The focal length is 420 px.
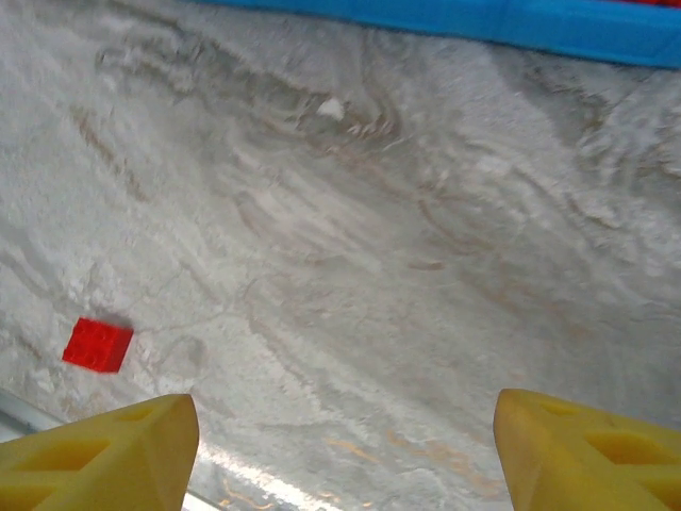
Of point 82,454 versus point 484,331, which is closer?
point 82,454

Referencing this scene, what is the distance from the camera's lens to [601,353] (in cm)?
26.5

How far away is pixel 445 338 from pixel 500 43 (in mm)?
241

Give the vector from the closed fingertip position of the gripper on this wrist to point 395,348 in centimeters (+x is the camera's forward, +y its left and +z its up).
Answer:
(18.6, -3.5, -2.7)

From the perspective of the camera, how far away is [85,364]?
274 millimetres

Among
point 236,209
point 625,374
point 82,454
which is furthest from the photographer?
point 236,209

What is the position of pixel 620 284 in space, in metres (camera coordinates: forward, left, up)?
(0.275, -0.187, -0.019)

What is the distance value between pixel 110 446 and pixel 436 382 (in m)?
0.232

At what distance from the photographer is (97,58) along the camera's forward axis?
37.1cm

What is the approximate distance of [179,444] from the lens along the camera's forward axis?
85mm

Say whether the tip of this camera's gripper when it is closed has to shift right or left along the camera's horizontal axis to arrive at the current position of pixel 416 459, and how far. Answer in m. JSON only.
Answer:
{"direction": "right", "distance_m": 0.046}

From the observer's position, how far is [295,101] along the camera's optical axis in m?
0.338

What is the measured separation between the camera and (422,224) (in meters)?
0.300

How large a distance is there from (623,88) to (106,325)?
41.5 centimetres

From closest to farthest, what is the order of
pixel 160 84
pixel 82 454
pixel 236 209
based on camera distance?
1. pixel 82 454
2. pixel 236 209
3. pixel 160 84

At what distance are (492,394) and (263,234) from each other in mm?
192

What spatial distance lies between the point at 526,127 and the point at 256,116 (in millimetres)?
211

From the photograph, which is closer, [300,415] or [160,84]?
[300,415]

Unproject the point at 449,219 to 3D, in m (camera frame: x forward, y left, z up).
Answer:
(0.299, -0.077, 0.026)

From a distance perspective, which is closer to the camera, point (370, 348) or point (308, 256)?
point (370, 348)

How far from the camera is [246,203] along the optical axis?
1.044 ft

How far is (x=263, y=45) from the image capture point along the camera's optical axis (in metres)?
0.357

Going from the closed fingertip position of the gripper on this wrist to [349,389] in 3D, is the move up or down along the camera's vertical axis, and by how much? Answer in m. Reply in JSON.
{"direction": "down", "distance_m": 0.053}

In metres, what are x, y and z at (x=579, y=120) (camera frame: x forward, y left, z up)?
(0.309, -0.178, 0.102)

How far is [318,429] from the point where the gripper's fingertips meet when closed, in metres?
0.194

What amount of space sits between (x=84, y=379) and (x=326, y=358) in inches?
6.87

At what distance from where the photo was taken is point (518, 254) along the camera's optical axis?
287 mm
